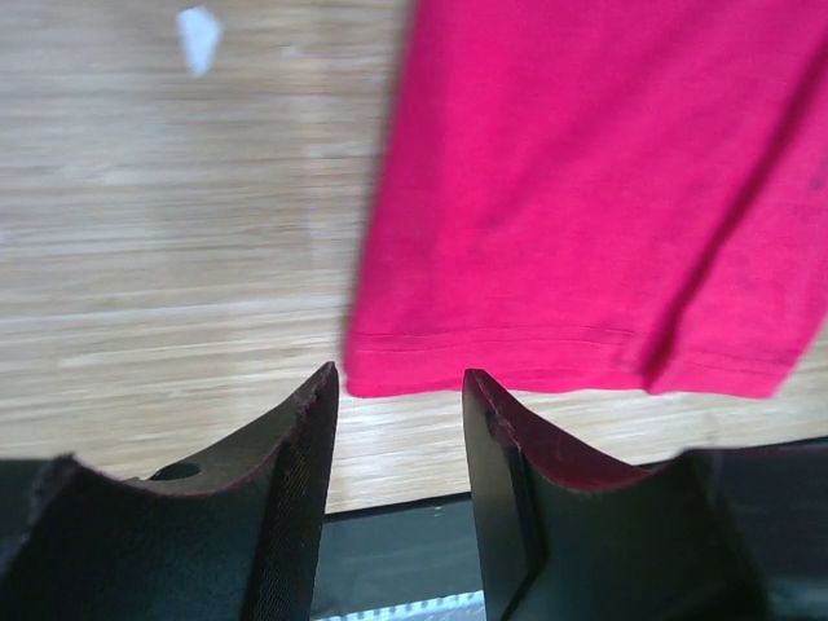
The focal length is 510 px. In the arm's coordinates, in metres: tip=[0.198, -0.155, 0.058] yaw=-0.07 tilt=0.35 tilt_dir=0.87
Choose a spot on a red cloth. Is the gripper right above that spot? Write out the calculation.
Red cloth: at (602, 210)
Spot straight below the gripper: (378, 295)
Gap right in the image ≈ 0.082 m
Gap up in the image ≈ 0.027 m
Image right, in the arm's axes = (cos(yaw), sin(yaw)) = (cos(-0.07), sin(-0.07)) = (0.998, -0.070)
Image up, in the arm's axes = (-sin(yaw), cos(yaw)) = (0.070, 0.998)
Move = gap right × image right + gap up × image up = 0.082 × (0.998, -0.070) + 0.027 × (0.070, 0.998) = (0.084, 0.021) m
Target = tip + move = (0.198, -0.155) + (0.084, 0.021) = (0.282, -0.134) m
Length of the move = √(0.084² + 0.021²) = 0.087 m
Lined up (within 0.02 m)? 0.087 ≥ 0.02, so no
